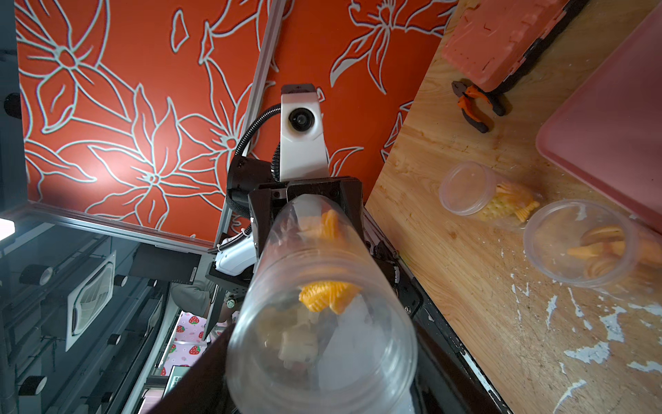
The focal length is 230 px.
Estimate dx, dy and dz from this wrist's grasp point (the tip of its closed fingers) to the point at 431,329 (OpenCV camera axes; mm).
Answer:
(195, 166, 326)

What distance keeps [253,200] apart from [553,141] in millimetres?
401

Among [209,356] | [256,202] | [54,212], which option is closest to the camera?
[209,356]

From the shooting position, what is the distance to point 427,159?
1.810ft

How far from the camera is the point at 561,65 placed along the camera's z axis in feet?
1.097

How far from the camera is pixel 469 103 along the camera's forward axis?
1.520ft

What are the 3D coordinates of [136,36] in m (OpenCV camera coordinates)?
(-0.443, -0.366, 0.547)

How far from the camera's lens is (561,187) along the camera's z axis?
11.78 inches

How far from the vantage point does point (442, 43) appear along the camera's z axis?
612 millimetres

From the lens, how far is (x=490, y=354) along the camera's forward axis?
1.058 feet

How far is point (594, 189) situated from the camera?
260 millimetres

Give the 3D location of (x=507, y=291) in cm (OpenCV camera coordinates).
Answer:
(25.8, 11.7, 32.4)

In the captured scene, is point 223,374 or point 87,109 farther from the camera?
point 87,109

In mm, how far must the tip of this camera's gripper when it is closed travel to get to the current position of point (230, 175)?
232

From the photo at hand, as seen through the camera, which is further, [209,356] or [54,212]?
[54,212]

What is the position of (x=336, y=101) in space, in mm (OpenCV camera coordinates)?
(38, -275, 683)

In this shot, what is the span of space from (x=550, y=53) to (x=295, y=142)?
43.2 centimetres

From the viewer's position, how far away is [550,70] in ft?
1.135

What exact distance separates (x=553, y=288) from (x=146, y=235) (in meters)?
0.936

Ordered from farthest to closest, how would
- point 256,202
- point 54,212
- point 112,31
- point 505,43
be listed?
1. point 54,212
2. point 112,31
3. point 505,43
4. point 256,202

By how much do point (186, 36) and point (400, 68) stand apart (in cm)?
57.2

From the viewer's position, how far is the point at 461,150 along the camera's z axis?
1.520 ft

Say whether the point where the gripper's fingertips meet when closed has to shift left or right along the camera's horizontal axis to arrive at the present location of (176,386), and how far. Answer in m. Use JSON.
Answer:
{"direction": "left", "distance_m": 0.042}

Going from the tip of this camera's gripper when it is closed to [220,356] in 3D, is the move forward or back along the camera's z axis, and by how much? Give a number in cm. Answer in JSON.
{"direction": "back", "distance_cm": 1.7}

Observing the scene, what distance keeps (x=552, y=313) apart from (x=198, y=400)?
37.8cm

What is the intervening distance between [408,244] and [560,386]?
1.006 ft

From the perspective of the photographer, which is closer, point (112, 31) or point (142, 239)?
point (112, 31)
